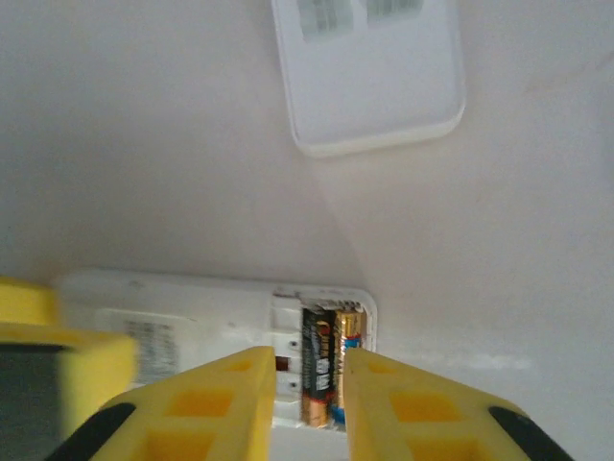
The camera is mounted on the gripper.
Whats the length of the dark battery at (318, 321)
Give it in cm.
4.5
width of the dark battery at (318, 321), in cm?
1.1
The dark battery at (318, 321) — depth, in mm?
133
